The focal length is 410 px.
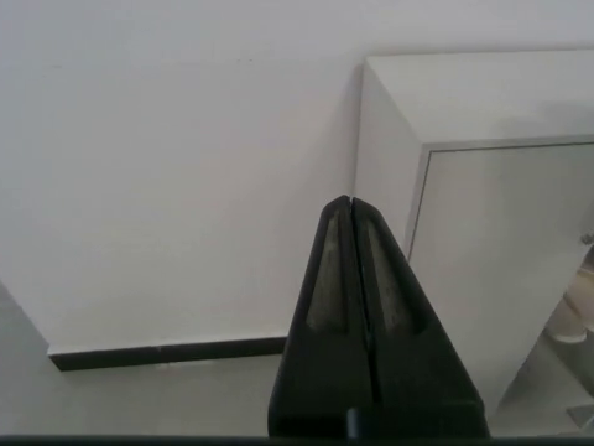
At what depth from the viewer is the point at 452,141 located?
355 millimetres

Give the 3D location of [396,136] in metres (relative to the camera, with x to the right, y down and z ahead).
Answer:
(0.106, -0.091, 0.423)

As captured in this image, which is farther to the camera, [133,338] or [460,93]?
[133,338]

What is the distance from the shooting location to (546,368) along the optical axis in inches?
29.63

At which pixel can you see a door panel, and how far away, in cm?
(517, 248), 44.1 cm

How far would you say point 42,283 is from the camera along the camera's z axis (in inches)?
29.49

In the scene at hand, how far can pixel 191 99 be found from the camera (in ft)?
1.843

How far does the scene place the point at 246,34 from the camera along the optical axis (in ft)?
1.691

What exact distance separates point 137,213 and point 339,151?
13.39 inches

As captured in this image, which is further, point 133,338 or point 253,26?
point 133,338

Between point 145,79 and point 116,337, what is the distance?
557 mm

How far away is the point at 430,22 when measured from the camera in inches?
20.48

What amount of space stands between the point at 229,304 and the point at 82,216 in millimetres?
312

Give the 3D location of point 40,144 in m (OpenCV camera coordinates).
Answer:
(-0.360, -0.110, 0.587)

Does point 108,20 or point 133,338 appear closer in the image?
point 108,20

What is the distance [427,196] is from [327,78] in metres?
0.255

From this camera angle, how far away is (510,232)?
0.425 meters

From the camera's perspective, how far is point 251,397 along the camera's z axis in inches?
33.29
